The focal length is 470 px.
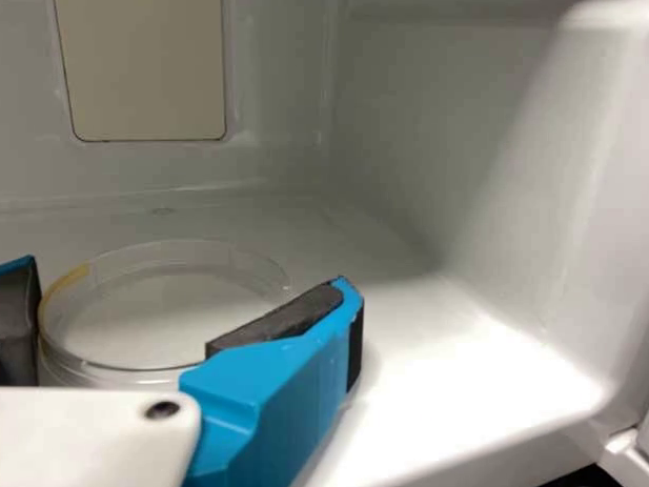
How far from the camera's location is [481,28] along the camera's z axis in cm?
21.6

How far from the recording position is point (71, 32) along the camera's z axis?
0.928ft

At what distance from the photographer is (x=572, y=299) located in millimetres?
184

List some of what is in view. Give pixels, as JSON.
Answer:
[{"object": "petri dish", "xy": [151, 304]}]

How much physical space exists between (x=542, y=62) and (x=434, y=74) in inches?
2.86

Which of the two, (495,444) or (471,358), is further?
(471,358)

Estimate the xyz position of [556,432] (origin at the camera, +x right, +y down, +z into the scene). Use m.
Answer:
(0.083, 0.068, 0.173)

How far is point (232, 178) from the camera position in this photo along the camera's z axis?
36.1 centimetres

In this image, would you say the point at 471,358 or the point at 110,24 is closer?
the point at 471,358

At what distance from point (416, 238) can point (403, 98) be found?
83mm

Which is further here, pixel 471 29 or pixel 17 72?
pixel 17 72

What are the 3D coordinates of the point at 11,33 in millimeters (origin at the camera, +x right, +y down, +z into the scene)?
(-183, -123, 273)

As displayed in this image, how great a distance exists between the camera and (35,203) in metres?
0.315

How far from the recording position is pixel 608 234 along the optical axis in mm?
167

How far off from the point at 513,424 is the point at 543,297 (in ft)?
0.185

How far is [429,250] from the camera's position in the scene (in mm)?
272

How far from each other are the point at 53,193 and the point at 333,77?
0.210 meters

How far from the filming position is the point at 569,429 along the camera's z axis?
17.5 centimetres
